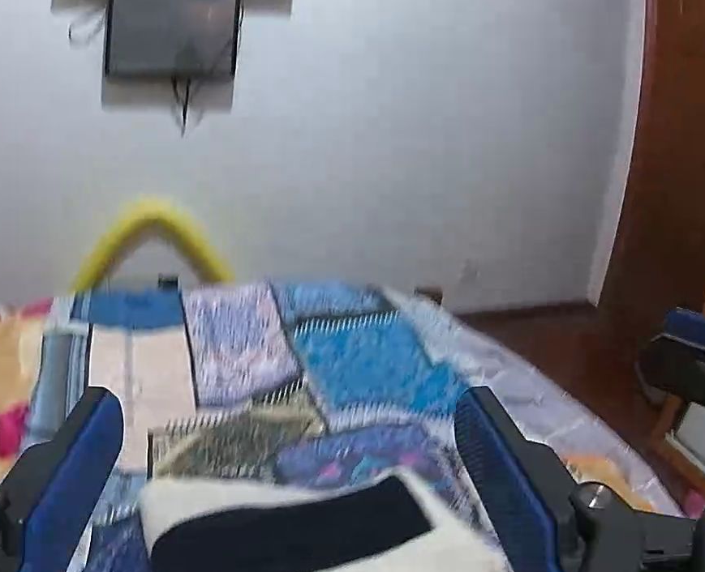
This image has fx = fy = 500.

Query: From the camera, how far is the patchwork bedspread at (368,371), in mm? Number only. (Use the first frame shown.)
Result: 805
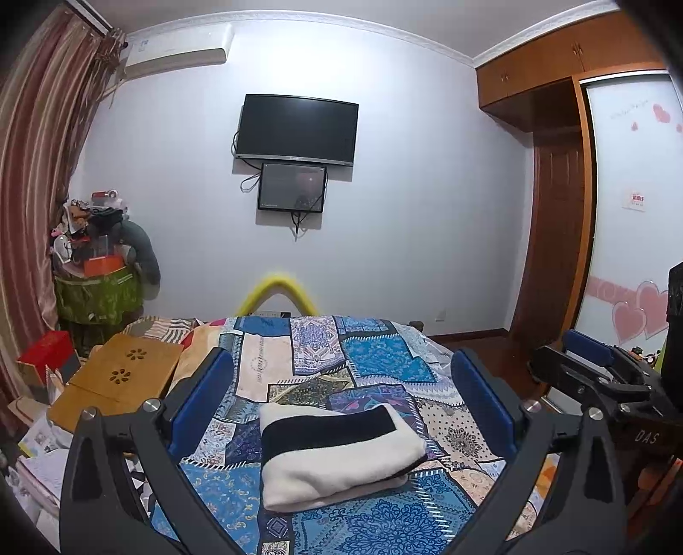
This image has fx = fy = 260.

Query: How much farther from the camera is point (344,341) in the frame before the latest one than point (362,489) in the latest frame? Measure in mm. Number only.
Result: 596
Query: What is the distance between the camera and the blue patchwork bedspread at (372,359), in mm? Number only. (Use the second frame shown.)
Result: 811
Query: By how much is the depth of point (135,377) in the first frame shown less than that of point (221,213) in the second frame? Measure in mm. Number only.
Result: 793
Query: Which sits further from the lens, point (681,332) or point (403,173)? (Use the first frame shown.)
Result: point (403,173)
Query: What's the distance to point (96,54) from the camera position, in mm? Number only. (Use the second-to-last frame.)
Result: 1253
